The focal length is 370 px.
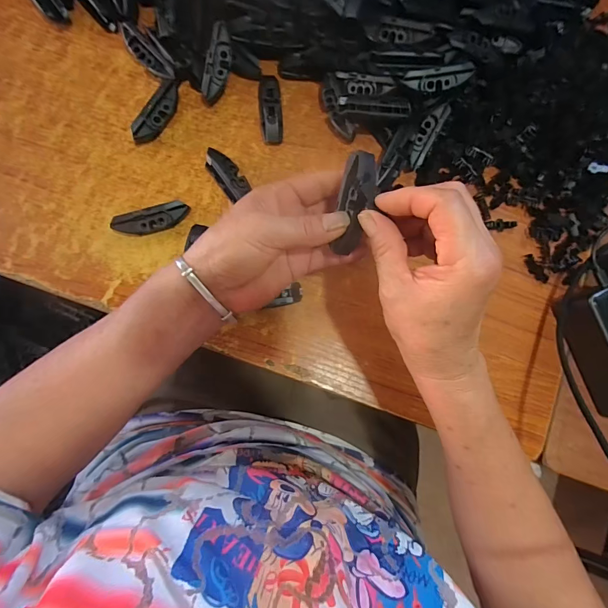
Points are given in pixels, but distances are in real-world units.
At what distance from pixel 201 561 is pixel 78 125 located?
15.79 inches

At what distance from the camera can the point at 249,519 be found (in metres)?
0.23

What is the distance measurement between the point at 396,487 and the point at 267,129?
0.43 meters

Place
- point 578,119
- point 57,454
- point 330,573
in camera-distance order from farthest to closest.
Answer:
1. point 578,119
2. point 57,454
3. point 330,573

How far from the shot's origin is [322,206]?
0.30 meters

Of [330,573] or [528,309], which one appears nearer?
[330,573]

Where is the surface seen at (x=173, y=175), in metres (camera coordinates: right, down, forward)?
(-0.130, -0.129, 0.375)

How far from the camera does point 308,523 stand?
23.1 centimetres

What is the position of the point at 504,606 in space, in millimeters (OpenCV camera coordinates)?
(142, 213, 249)

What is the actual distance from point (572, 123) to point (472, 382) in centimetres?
31.3

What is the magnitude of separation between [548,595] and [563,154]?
0.40 metres

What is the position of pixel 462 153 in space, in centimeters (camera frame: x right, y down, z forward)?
(17.2, -16.1, 39.0)

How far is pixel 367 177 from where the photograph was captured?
25.5cm

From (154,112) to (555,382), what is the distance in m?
0.48

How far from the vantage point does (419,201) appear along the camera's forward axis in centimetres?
21.7

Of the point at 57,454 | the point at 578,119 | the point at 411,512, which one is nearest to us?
the point at 57,454

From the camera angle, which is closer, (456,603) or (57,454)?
(456,603)

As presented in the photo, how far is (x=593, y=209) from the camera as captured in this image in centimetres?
38.0

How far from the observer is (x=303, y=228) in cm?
25.4

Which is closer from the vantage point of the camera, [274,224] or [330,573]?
[330,573]

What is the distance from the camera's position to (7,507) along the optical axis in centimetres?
22.9

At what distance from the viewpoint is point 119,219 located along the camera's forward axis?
1.124 ft

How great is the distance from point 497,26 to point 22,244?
52.2cm
